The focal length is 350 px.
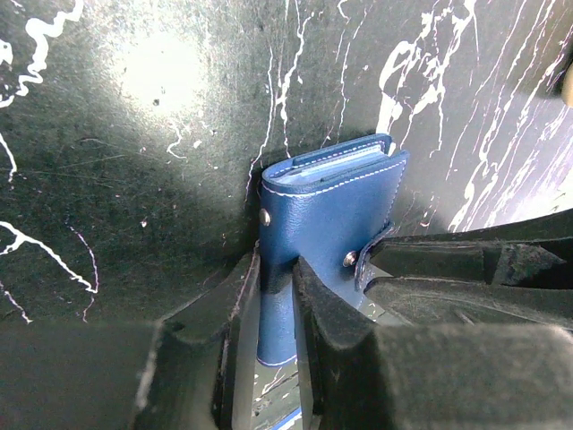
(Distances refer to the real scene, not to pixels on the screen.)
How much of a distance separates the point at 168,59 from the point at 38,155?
38mm

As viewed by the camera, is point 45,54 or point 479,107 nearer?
point 45,54

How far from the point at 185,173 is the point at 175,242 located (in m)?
0.025

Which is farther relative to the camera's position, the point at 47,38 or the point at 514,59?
the point at 514,59

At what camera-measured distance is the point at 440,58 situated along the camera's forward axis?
0.161 meters

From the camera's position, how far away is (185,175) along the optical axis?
108mm

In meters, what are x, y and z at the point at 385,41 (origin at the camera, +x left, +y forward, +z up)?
(-0.040, 0.132, 0.067)

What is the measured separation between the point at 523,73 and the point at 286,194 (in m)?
0.214

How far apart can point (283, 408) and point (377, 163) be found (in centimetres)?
22.7

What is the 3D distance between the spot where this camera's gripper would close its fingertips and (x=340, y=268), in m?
0.036

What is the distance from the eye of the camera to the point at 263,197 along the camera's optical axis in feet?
0.410

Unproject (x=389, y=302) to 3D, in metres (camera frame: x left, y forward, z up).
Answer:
(-0.048, 0.154, -0.037)

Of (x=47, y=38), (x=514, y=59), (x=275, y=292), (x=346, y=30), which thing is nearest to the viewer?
(x=47, y=38)

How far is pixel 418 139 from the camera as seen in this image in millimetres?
187

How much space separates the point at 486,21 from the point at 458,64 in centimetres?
2.3

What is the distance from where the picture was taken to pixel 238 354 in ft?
0.225

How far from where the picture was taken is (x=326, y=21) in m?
0.111

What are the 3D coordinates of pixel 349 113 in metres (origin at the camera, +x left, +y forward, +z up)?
(-0.028, 0.141, 0.042)

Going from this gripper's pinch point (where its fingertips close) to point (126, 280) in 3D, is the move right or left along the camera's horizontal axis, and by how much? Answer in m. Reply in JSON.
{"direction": "left", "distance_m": 0.048}

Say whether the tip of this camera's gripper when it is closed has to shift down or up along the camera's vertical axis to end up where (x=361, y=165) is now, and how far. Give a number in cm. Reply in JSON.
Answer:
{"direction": "up", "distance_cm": 4.0}

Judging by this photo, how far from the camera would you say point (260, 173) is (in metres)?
0.127

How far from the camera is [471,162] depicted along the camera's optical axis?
0.829ft

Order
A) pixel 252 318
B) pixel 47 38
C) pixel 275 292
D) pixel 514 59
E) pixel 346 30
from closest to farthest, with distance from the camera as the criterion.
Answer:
pixel 47 38 < pixel 252 318 < pixel 346 30 < pixel 275 292 < pixel 514 59

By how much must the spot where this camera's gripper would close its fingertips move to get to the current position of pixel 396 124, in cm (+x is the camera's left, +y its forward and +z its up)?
(-5.7, 1.7, 6.3)

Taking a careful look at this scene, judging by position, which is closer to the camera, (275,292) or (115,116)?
(115,116)

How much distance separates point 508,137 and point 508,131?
1.2cm

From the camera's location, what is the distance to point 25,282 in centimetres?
9.3
